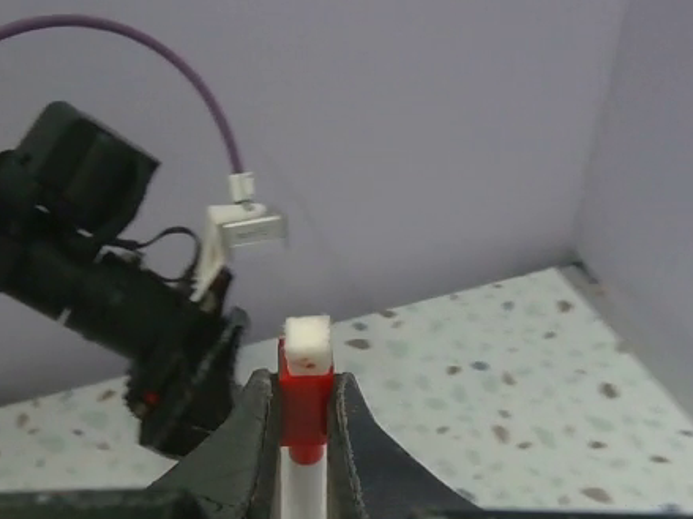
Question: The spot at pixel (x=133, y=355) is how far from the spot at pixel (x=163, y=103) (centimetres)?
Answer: Roughly 23.5 cm in a straight line.

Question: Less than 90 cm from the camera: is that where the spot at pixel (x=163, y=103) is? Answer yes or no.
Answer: Yes.

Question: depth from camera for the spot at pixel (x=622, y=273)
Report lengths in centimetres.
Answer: About 67.0 cm from the camera.

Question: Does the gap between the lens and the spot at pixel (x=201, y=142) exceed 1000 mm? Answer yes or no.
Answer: No.

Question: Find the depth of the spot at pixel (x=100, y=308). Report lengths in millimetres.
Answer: 362 mm or so.

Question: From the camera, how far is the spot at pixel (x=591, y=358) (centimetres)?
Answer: Roughly 60.7 cm.

